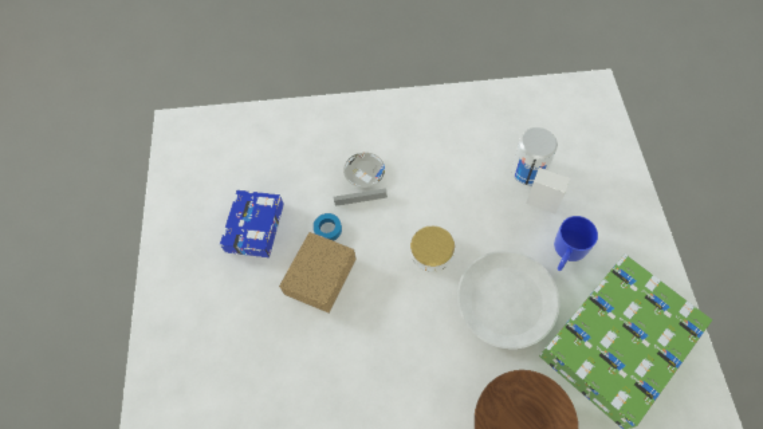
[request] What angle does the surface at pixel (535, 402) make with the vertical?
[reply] 55°.
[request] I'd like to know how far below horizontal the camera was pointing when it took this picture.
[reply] 63°.
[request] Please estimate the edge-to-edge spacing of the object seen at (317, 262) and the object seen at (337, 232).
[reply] 0.3 in.
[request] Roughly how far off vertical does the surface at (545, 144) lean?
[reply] 90°.
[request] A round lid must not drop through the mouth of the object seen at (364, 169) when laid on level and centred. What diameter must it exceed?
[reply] 3.2 in.
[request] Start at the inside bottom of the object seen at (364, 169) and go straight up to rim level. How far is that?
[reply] 0.4 in.
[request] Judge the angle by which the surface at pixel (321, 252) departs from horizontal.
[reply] 0°.
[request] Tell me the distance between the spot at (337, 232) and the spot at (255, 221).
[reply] 6.2 in.
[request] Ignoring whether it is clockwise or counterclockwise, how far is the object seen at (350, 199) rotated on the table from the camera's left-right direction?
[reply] 9°.
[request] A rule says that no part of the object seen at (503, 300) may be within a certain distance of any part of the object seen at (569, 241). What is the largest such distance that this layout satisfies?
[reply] 0.6 in.
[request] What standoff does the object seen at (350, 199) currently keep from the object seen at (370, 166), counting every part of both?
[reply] 0.6 in.
